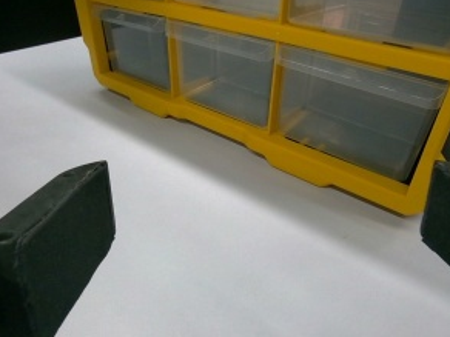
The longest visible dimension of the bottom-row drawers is 4.4 in.
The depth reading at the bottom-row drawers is 9.7 in.
